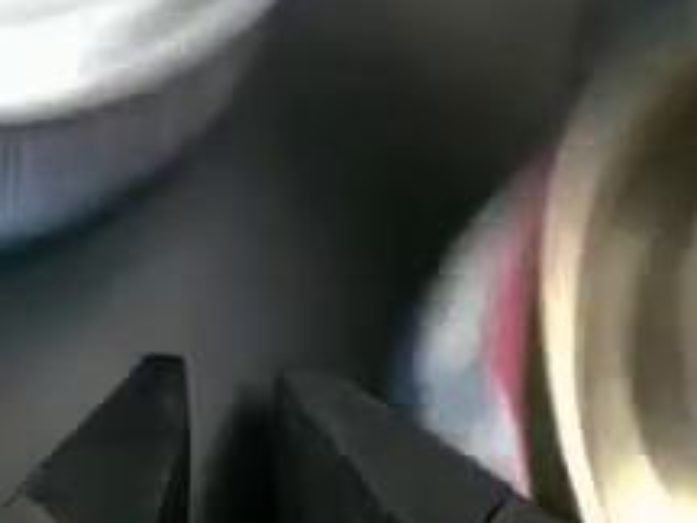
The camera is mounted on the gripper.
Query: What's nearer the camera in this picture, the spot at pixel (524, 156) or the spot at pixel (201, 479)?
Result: the spot at pixel (201, 479)
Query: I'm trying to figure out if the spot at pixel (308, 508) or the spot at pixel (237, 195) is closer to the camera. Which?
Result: the spot at pixel (308, 508)
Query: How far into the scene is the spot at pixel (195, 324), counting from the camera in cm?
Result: 11.3 centimeters
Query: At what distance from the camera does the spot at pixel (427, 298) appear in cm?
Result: 12.3 centimeters
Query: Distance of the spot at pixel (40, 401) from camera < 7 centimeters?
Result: no
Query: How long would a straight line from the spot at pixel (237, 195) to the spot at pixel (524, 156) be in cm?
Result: 3.9 centimeters
